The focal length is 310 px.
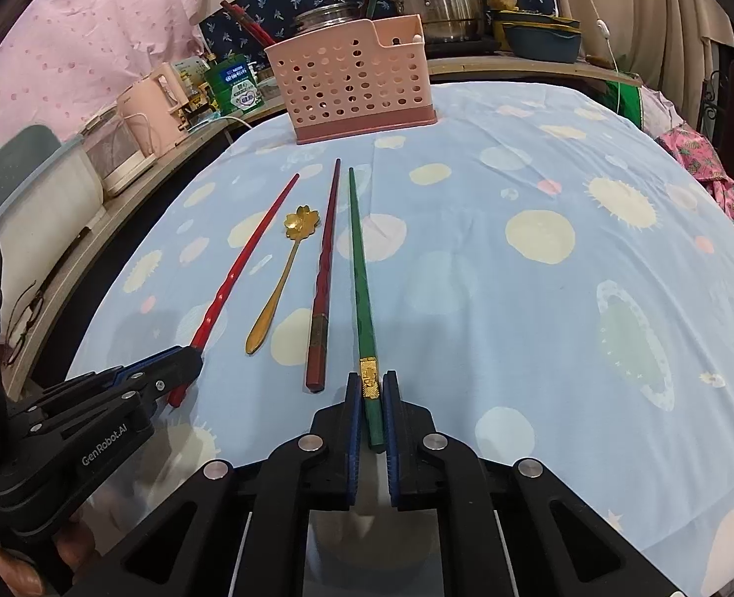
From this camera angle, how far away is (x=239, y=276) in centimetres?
20.5

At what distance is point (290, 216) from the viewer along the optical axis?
0.723ft

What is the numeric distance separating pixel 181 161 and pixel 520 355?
25.28 inches

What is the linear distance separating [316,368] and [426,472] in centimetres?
7.9

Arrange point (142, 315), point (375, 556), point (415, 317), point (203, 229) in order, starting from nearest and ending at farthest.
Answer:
point (375, 556) → point (415, 317) → point (142, 315) → point (203, 229)

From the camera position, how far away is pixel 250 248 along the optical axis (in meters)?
0.22

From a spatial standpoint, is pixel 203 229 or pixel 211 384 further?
pixel 203 229

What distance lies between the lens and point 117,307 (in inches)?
9.44

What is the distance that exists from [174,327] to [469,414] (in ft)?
0.65

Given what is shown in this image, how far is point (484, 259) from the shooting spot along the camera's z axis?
15.8cm

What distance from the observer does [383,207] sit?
212 millimetres

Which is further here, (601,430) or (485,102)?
(485,102)

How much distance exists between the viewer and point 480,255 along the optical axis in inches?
6.32

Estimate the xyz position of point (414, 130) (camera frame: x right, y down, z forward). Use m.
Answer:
(0.051, -0.186, 0.302)

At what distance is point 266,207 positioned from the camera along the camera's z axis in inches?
10.36

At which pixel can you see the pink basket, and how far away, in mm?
[352, 88], 302 mm

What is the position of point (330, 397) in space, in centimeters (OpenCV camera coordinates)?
(-1.6, 4.3, 12.9)

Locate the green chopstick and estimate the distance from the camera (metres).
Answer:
(358, 261), 0.177 metres

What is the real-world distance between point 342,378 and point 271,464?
0.07 metres
